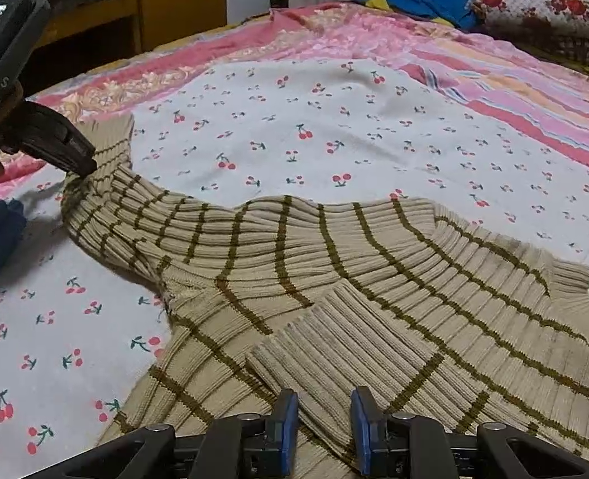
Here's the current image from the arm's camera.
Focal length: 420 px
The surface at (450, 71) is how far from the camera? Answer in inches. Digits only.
23.6
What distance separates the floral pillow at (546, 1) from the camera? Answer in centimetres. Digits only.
109.7
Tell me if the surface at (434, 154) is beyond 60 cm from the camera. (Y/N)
N
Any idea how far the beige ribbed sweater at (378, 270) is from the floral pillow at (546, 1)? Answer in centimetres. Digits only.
148.7
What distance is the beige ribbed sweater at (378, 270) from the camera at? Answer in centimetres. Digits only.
22.7
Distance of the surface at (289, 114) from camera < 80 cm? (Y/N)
Y
